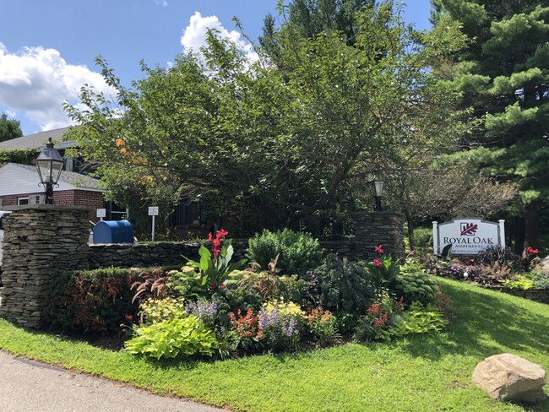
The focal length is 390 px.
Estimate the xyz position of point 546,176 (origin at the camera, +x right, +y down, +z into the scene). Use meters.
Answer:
(10.68, -1.18, 15.46)

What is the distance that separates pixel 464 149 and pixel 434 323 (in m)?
13.8

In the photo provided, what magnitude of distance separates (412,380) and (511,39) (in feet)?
53.0

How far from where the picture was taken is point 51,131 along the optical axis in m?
29.1

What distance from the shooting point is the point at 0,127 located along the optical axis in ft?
136

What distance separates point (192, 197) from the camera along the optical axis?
11.5 meters

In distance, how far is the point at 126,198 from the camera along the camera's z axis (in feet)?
47.1

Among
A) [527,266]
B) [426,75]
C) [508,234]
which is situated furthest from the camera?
[508,234]

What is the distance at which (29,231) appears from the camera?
6.13 metres

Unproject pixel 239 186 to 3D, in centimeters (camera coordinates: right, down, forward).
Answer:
(-84, -48, 942)

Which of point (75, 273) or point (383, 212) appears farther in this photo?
point (383, 212)

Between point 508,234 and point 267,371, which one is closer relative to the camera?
point 267,371

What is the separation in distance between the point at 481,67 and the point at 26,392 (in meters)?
19.4

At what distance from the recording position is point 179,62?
893cm

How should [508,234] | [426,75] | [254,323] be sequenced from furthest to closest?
[508,234]
[426,75]
[254,323]

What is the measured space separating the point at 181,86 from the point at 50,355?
5.71 metres

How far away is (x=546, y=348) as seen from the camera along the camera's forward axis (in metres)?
5.89

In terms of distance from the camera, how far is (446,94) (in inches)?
281

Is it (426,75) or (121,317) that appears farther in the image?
(426,75)

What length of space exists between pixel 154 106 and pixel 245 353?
17.5 feet

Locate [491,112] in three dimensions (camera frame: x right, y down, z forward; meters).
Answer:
(9.73, -4.19, 17.66)

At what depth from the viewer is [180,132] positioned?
26.7 ft

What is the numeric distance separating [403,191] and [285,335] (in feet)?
26.9
